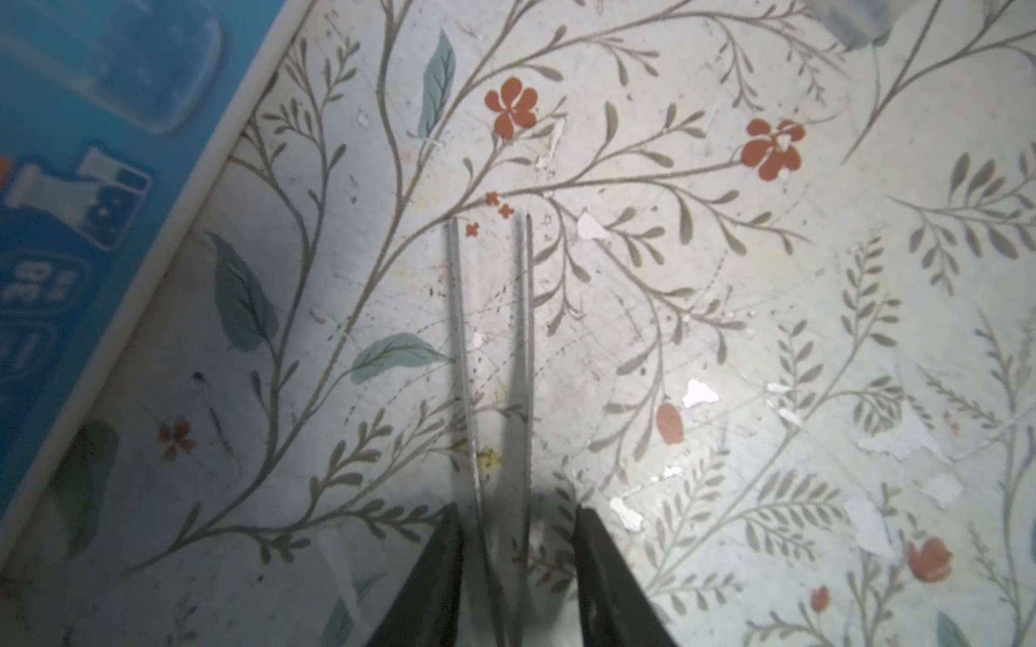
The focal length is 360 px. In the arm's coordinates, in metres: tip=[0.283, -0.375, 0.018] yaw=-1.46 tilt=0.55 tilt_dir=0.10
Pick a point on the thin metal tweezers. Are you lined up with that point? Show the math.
Thin metal tweezers: pixel (529, 404)
Where the gripper would land: (515, 526)
Offset right in the image ≈ 0.004 m
Offset up in the image ≈ 0.031 m
Image right, in the arm's axes = (cos(yaw), sin(yaw)) = (cos(-1.46), sin(-1.46)) = (0.111, -0.994)
Image up, in the arm's axes = (-sin(yaw), cos(yaw)) = (0.994, 0.111)
Move = offset right × image right + offset up × image up = 0.004 × (0.111, -0.994) + 0.031 × (0.994, 0.111) = (0.031, -0.001) m
New position = tip + move = (0.283, -0.375) + (0.031, -0.001) = (0.314, -0.376) m
Length of the move = √(0.031² + (-0.001)²) = 0.031 m
Lined up (within 0.02 m)? 0.031 ≥ 0.02, so no
